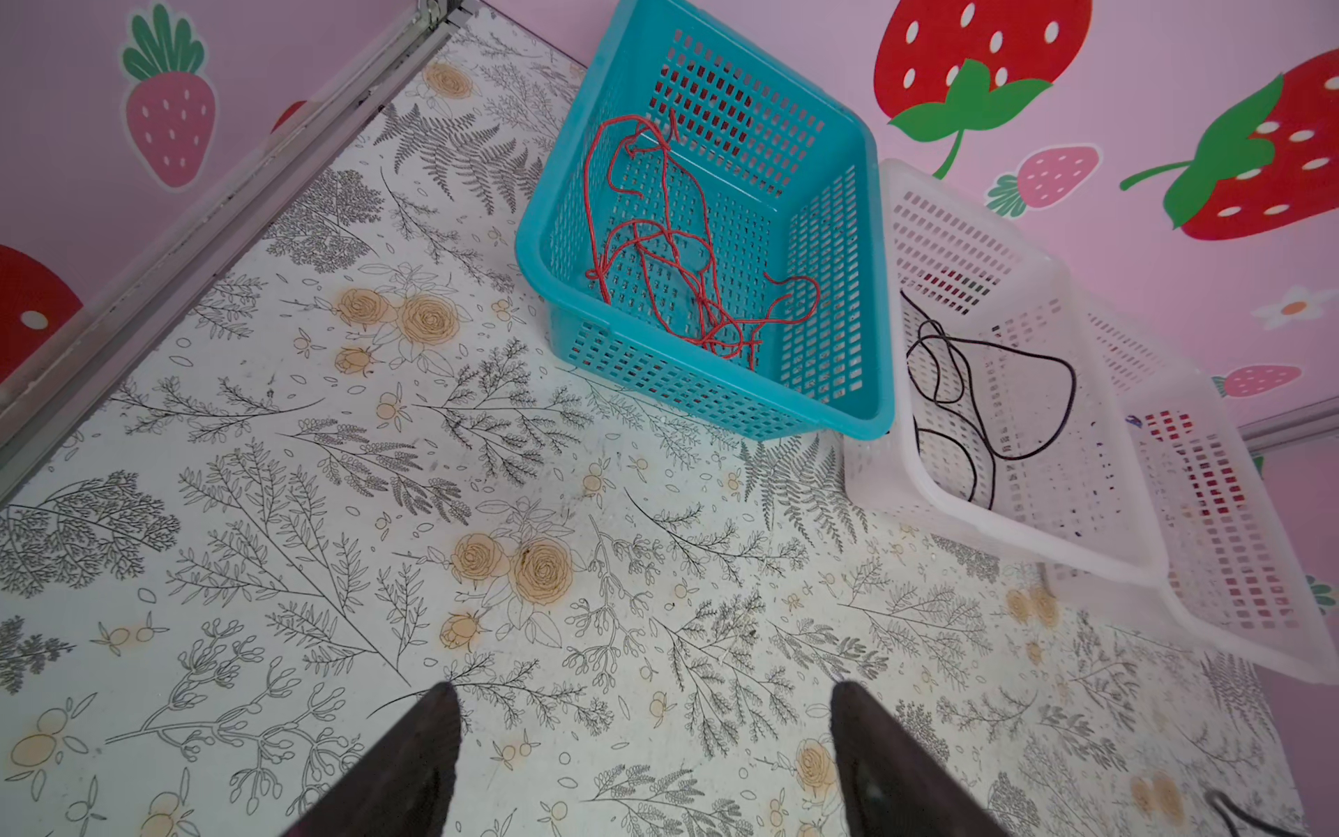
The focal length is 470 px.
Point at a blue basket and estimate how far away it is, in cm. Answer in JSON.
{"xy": [774, 149], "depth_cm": 48.5}
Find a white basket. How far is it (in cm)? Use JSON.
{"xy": [1090, 503], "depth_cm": 41.5}
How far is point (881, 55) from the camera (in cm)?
46.2
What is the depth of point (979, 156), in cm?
50.8
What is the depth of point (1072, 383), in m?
0.463
